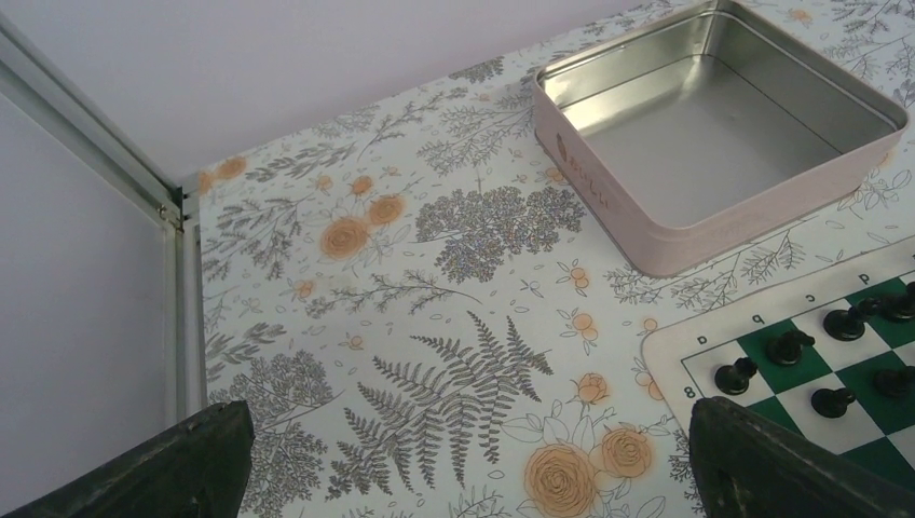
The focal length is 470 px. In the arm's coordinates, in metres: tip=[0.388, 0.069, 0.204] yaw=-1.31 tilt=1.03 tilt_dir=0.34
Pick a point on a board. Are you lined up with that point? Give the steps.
Board: at (700, 344)
Going straight down, the gripper lands at: (523, 516)
Offset right in the image: about 0.116 m
Offset up in the image: about 0.091 m
Image right, in the arm's axes = (cos(yaw), sin(yaw)) = (cos(-1.31), sin(-1.31)) = (0.258, -0.966)
Image up, in the arm's axes = (-sin(yaw), cos(yaw)) = (0.966, 0.258)
Move = offset right * image right + offset up * image up = 0.116 * (0.258, -0.966) + 0.091 * (0.966, 0.258) = (0.118, -0.089) m
New position = tip + move = (0.388, 0.069) + (0.118, -0.089) = (0.506, -0.020) m
Length of the move = sqrt(0.118^2 + (-0.089)^2) = 0.148 m
Lined up (within 0.02 m)? 0.148 >= 0.02, so no
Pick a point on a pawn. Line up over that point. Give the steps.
Pawn: at (732, 375)
Going straight down, the gripper lands at: (523, 516)
Offset right in the image: about 0.124 m
Offset up in the image: about 0.067 m
Image right, in the arm's axes = (cos(yaw), sin(yaw)) = (cos(-1.31), sin(-1.31)) = (0.258, -0.966)
Image up, in the arm's axes = (-sin(yaw), cos(yaw)) = (0.966, 0.258)
Move = offset right * image right + offset up * image up = 0.124 * (0.258, -0.966) + 0.067 * (0.966, 0.258) = (0.097, -0.102) m
New position = tip + move = (0.388, 0.069) + (0.097, -0.102) = (0.485, -0.033) m
Length of the move = sqrt(0.097^2 + (-0.102)^2) = 0.141 m
Already lined up (within 0.02 m)? 0.141 >= 0.02, so no
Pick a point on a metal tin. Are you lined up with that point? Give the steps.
Metal tin: at (713, 132)
Going straight down, the gripper lands at: (523, 516)
Offset right in the image: about 0.176 m
Offset up in the image: about 0.270 m
Image right, in the arm's axes = (cos(yaw), sin(yaw)) = (cos(-1.31), sin(-1.31)) = (0.258, -0.966)
Image up, in the arm's axes = (-sin(yaw), cos(yaw)) = (0.966, 0.258)
Move = offset right * image right + offset up * image up = 0.176 * (0.258, -0.966) + 0.270 * (0.966, 0.258) = (0.306, -0.100) m
New position = tip + move = (0.388, 0.069) + (0.306, -0.100) = (0.694, -0.031) m
Length of the move = sqrt(0.306^2 + (-0.100)^2) = 0.322 m
Lined up (within 0.02 m)? 0.322 >= 0.02, so no
